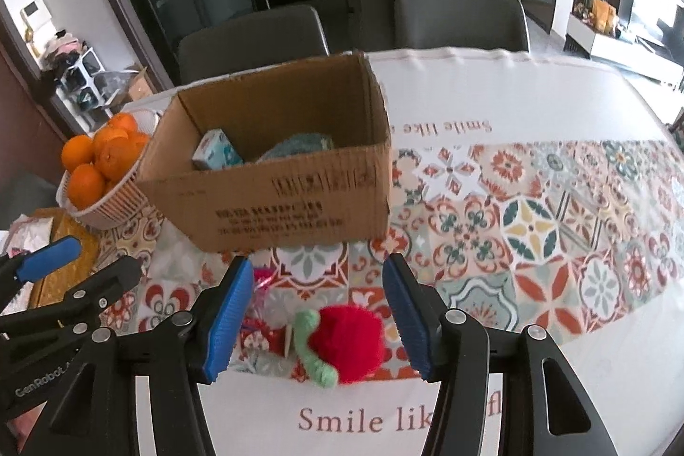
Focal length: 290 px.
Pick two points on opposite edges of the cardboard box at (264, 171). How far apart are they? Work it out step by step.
True span: about 19.8 cm
Opposite edges: (253, 72), (273, 245)
Span in pixels = sqrt((273 - 253)^2 + (245 - 72)^2) = 174 px
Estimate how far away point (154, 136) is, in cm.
27.3
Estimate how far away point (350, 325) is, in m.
0.214
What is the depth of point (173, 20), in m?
1.331
